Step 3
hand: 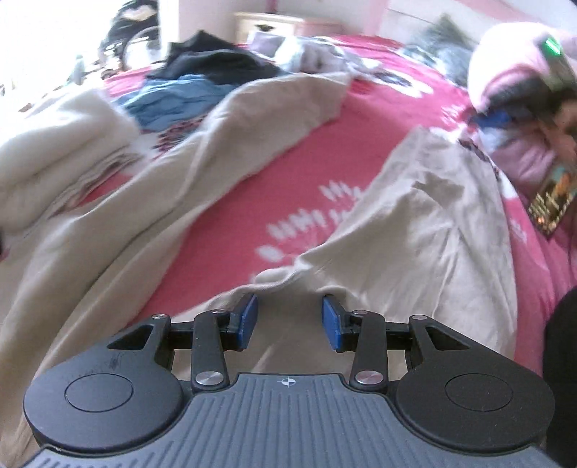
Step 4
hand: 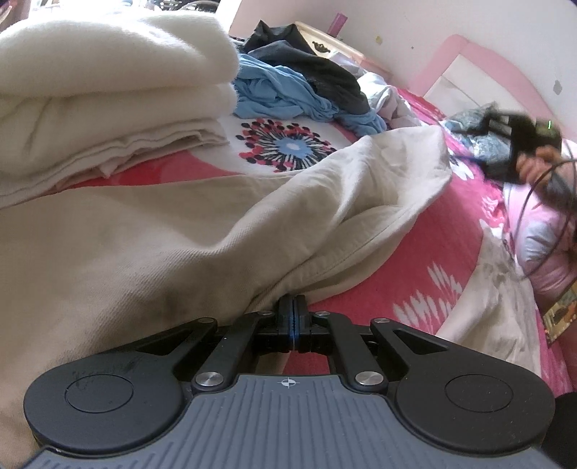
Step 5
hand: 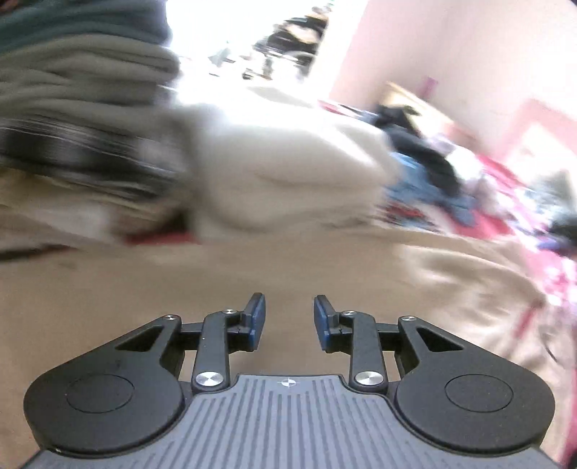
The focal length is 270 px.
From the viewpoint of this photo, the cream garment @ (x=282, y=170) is two hundred eleven millimetres away.
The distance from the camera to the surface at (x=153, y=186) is one hundred sixty-one millimetres.
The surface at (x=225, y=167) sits one hundred ninety-four millimetres from the camera.
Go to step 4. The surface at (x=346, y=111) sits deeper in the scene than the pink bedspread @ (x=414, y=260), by one hundred forty millimetres.
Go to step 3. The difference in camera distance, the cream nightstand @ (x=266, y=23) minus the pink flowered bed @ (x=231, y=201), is eight hundred eighty-five millimetres.
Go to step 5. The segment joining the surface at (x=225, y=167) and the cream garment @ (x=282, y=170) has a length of forty-five millimetres.
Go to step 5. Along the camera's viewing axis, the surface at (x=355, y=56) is one thousand three hundred thirty-three millimetres out.
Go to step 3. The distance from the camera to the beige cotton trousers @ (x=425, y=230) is two hundred thirty-three millimetres.
